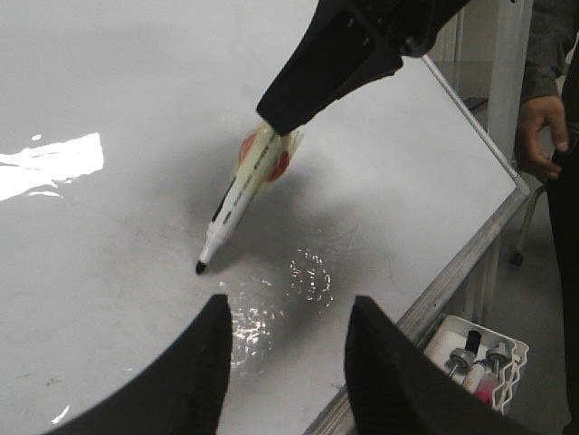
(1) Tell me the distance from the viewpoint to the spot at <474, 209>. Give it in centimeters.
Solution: 50.4 cm.
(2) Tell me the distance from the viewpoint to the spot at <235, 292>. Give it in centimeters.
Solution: 27.1 cm.
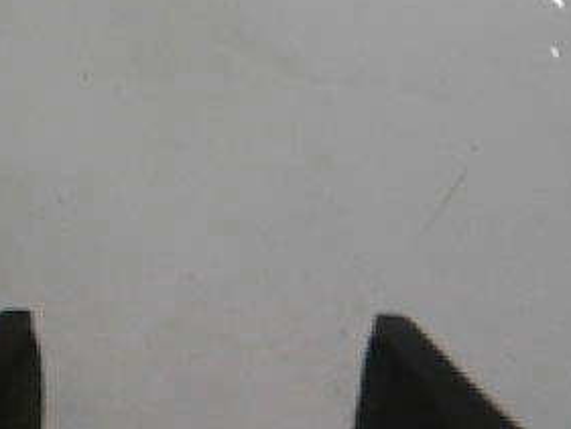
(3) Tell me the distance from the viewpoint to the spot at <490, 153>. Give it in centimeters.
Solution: 24.8 cm.
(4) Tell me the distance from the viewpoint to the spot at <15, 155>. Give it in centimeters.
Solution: 22.7 cm.
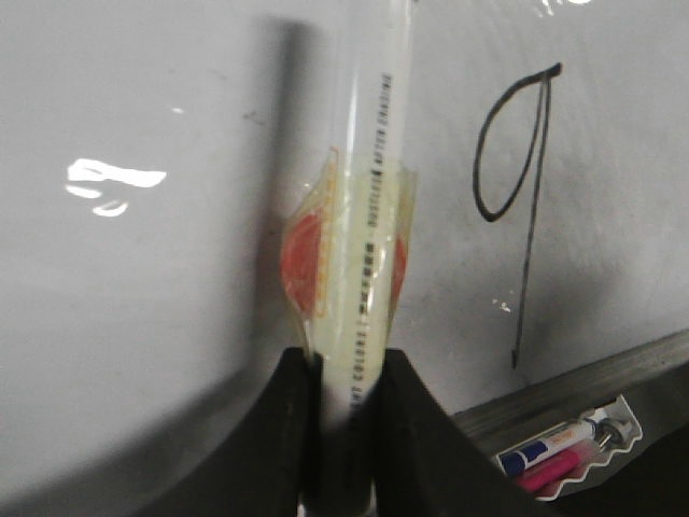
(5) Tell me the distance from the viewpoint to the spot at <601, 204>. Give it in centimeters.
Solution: 23.7 cm.
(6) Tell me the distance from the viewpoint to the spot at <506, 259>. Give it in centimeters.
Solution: 20.5 cm.
